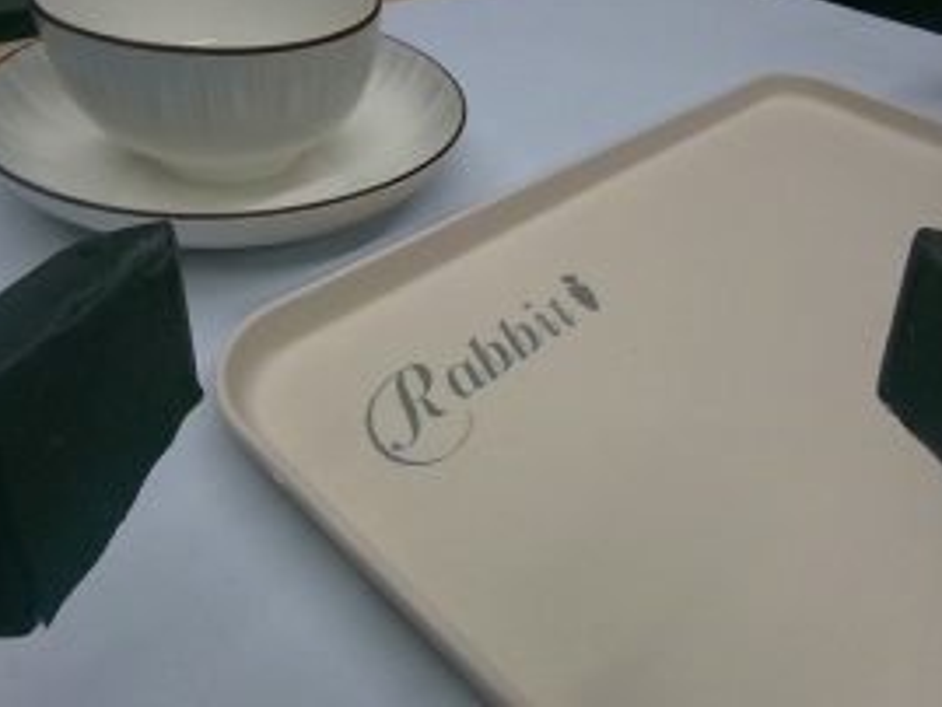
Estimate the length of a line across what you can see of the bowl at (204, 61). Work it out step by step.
True span ≈ 10.0 cm
Edges: (50, 61), (372, 61)
Span in the image = 372 − 50 = 322 px
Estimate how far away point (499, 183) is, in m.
0.315
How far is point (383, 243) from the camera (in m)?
0.273
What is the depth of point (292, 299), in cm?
22.2
